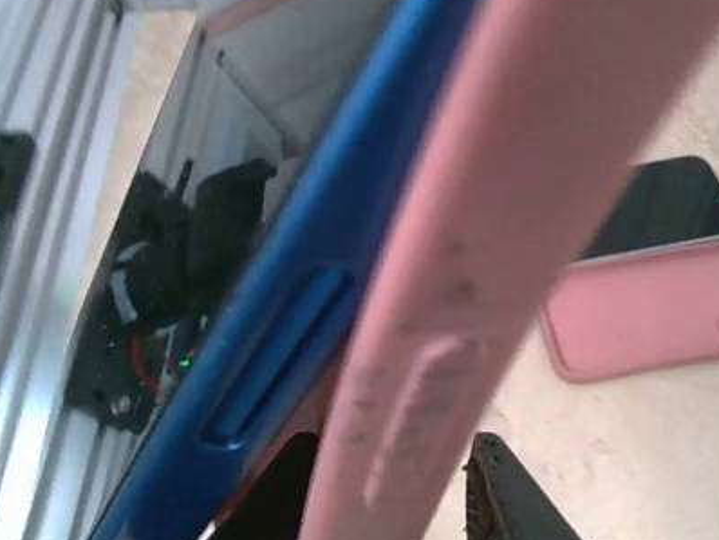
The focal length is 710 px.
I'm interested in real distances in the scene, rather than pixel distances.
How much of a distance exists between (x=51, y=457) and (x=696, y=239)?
406 mm

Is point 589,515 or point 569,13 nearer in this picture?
point 569,13

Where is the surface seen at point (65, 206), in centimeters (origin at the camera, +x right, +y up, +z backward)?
(-20.6, 4.5, -50.6)

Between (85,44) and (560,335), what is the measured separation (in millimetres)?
460

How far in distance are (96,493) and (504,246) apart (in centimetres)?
38.7

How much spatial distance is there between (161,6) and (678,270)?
53.6 cm

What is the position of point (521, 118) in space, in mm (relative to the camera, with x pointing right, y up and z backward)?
(11, 10, -46)

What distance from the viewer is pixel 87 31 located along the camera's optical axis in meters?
0.61

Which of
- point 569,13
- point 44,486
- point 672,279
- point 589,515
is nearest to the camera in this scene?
point 569,13

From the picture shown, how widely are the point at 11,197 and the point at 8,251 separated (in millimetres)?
45

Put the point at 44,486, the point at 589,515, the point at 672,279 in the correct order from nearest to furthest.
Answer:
the point at 589,515, the point at 44,486, the point at 672,279

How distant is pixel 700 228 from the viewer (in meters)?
0.45

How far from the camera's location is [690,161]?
0.48 m

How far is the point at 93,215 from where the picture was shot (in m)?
0.50

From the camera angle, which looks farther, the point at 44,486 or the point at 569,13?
the point at 44,486

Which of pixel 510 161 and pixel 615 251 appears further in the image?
pixel 615 251

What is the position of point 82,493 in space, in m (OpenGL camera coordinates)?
(-0.147, -0.119, -0.391)

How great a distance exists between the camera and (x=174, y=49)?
589 millimetres

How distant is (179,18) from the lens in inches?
24.11

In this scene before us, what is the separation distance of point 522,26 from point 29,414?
0.43 meters

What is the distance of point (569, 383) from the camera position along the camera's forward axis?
407 millimetres

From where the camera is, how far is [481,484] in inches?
3.19

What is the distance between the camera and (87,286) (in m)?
0.47
